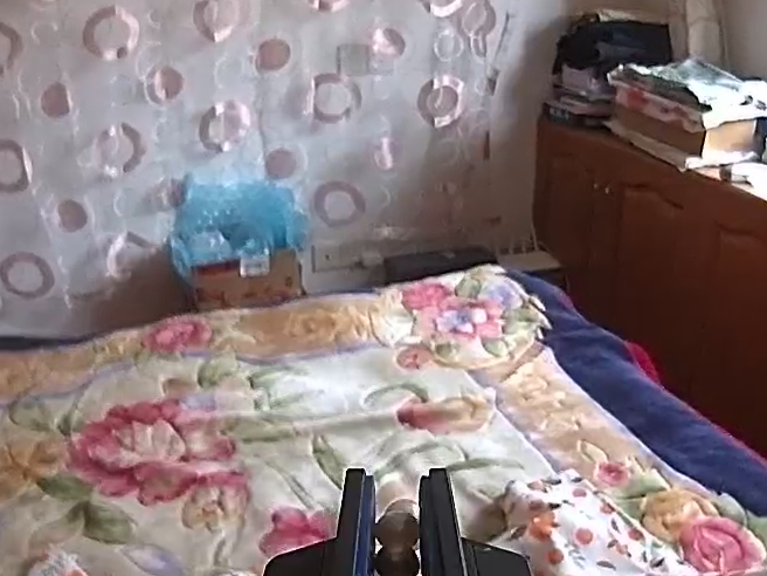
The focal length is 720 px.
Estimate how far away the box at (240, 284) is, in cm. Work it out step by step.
Real span ≈ 29.7 cm
Opposite edges: (192, 294), (301, 272)
Apparent span = sqrt((301 - 192)^2 + (294 - 272)^2) = 111 px
Depth = focal length * real span / apparent span = 720 * 29.7 / 111 = 192.6 cm
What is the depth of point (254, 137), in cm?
200.2
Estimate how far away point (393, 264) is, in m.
2.152
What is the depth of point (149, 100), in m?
1.829
